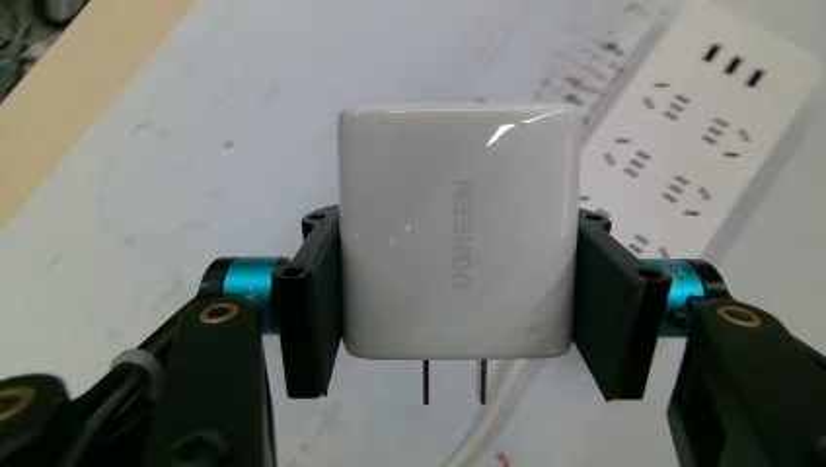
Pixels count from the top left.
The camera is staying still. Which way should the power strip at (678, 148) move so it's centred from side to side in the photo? left
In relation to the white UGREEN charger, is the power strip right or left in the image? right
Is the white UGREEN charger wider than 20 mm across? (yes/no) yes
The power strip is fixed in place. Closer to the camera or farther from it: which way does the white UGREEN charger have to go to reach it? farther
